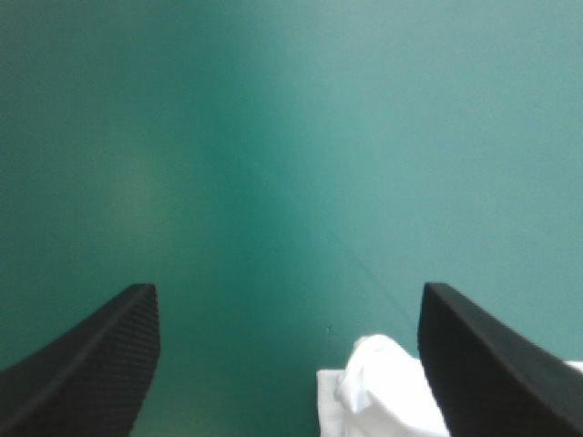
Q: The T-shirt at (x=378, y=387) is how far from the camera? In cm, please.
A: 20.2
Q: distance from camera to the point at (x=388, y=338)? In cm, please.
A: 21.7
Q: From this vantage point, how far off is the point at (x=94, y=64)? In cm, please.
A: 30.2
